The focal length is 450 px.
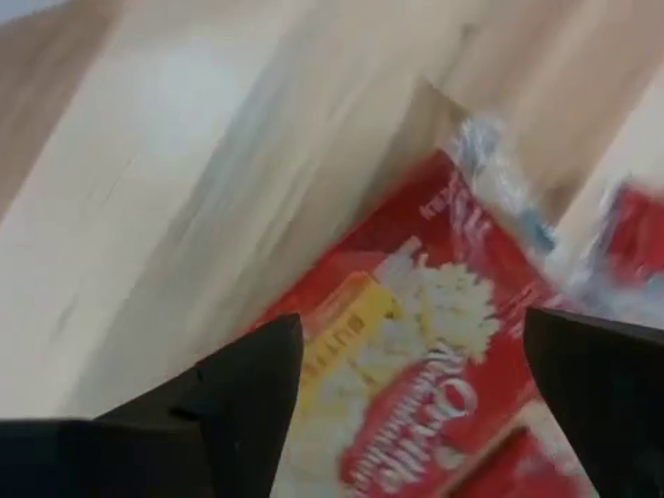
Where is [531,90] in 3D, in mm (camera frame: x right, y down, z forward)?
(78, -62, 168)

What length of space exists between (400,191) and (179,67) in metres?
0.08

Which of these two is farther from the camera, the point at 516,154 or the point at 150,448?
the point at 516,154

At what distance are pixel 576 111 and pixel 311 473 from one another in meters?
0.18

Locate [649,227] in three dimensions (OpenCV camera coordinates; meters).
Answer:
(0.138, -0.009, 0.182)

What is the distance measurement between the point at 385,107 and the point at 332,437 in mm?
125

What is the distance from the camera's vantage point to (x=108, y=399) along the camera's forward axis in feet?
0.52

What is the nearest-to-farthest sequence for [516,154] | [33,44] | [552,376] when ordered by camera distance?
1. [552,376]
2. [33,44]
3. [516,154]

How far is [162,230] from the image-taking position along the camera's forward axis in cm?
15.2

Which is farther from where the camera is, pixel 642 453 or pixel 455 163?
pixel 455 163

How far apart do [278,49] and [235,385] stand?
11.7 cm

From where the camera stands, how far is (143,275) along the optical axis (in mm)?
153

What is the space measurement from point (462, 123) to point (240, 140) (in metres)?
0.08

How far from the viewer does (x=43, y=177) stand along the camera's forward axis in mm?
145

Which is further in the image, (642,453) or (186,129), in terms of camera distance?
(186,129)

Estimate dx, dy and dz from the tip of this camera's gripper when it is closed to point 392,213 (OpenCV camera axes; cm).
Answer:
(0.3, -3.3, 5.5)

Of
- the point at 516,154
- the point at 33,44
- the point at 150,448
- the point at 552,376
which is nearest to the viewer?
the point at 150,448

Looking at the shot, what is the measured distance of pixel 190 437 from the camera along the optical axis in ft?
0.20

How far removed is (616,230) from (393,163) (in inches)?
4.11

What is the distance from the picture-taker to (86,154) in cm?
14.6

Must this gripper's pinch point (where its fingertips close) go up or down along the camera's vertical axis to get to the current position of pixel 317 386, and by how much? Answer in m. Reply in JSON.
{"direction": "down", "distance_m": 0.031}

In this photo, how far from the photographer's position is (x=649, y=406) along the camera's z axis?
0.06 m

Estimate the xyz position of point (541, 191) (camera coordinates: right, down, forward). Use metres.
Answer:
(0.085, -0.023, 0.175)

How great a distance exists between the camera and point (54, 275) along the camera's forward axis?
0.489 ft

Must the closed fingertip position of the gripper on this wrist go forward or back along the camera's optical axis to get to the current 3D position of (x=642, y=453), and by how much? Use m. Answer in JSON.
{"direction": "back", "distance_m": 0.047}

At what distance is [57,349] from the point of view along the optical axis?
0.500ft

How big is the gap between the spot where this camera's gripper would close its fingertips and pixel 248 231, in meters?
0.07
